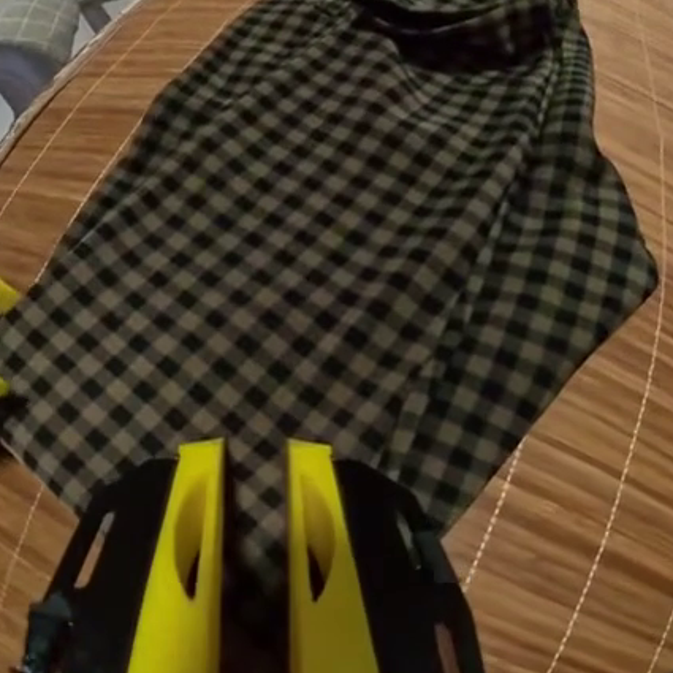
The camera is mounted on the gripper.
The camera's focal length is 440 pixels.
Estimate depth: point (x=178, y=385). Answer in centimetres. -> 22.1
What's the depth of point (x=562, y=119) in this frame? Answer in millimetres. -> 274
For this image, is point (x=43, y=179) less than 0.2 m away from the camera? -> Nope.
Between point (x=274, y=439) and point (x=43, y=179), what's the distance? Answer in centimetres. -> 30.4
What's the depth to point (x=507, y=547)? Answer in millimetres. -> 206
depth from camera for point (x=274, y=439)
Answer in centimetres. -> 20.9
